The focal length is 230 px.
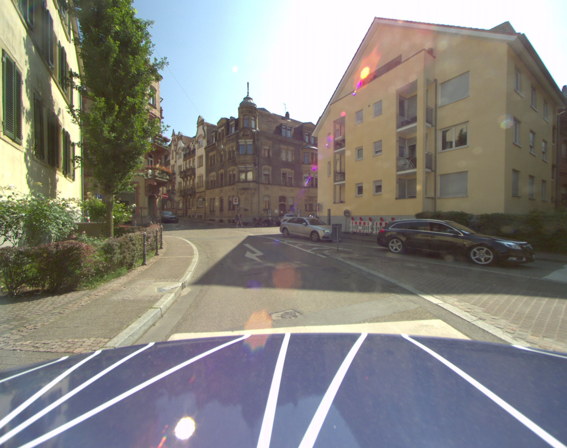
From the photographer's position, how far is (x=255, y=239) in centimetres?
1531

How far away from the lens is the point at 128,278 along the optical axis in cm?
561

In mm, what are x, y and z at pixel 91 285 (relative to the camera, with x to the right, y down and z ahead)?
(-3991, 1284, 4822)

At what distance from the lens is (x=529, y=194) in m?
13.7

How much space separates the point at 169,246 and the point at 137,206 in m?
14.4

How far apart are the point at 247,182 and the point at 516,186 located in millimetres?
23776

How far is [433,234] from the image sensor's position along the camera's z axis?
842 centimetres

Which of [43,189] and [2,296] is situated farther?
[43,189]

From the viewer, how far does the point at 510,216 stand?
38.0 ft

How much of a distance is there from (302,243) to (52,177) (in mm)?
10934

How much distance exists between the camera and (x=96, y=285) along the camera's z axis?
193 inches

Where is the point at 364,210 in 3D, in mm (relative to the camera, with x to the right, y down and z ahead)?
(6017, -972, 16798)

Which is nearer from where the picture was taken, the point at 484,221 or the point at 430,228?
the point at 430,228

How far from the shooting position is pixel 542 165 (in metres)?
15.1

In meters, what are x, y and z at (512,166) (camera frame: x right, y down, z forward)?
(12.06, -3.03, 11.63)

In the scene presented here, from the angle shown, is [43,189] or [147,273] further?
[43,189]

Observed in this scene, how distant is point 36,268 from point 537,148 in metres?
23.7

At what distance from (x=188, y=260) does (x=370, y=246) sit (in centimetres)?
953

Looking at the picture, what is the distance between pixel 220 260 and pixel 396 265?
6064mm

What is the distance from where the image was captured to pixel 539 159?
1463cm

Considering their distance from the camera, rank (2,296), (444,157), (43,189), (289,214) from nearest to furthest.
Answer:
(2,296)
(43,189)
(444,157)
(289,214)

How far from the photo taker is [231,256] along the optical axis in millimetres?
9243

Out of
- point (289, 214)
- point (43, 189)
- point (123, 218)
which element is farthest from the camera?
point (289, 214)
